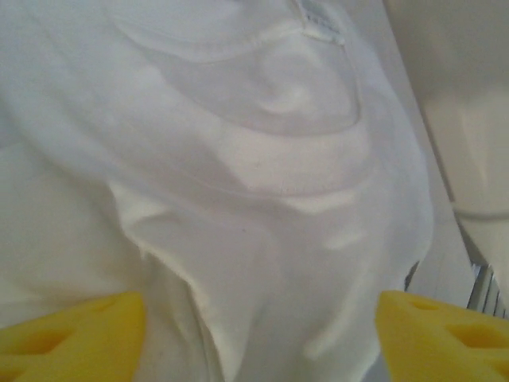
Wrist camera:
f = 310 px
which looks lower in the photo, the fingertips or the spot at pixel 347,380 the spot at pixel 347,380
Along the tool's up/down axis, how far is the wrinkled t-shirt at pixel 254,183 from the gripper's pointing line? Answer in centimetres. 0.6 centimeters up
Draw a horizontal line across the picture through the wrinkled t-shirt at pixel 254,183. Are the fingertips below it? yes
